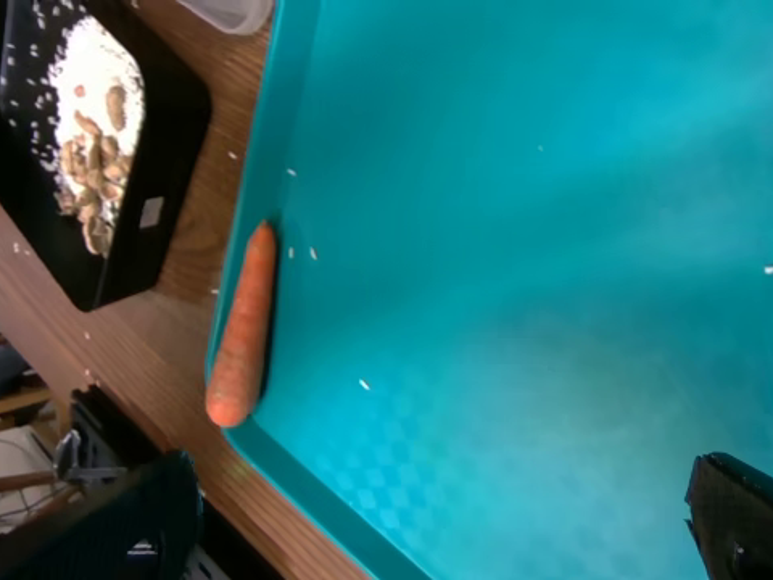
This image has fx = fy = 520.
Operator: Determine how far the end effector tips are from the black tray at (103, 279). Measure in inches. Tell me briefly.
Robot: Close to 12.8 inches.
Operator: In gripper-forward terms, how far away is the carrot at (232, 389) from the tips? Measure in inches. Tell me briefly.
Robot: Around 7.2 inches forward.
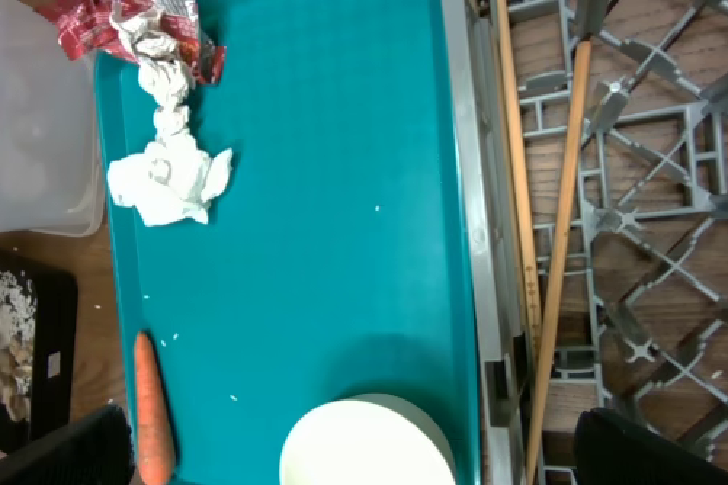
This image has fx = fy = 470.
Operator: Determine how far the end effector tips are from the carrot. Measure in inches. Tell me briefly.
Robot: Close to 14.3 inches.
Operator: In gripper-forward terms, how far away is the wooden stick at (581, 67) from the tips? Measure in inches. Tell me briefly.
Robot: Around 7.7 inches forward.
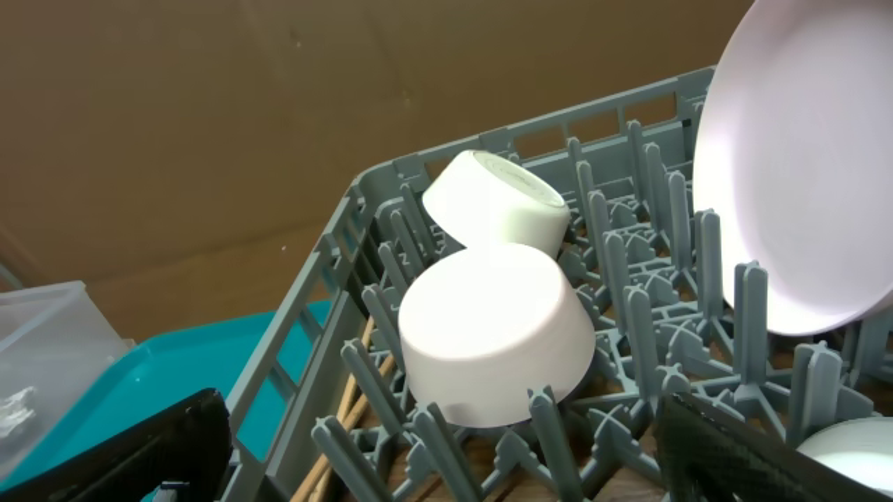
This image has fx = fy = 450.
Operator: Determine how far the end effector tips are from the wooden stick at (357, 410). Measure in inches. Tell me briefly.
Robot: Close to 8.5 inches.
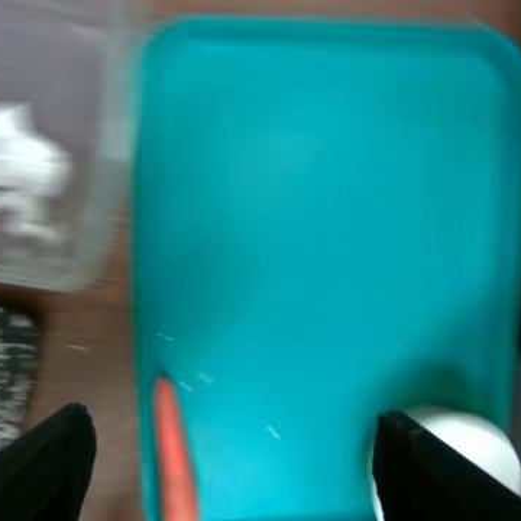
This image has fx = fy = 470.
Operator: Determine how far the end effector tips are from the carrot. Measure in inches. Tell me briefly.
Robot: Close to 12.0 inches.
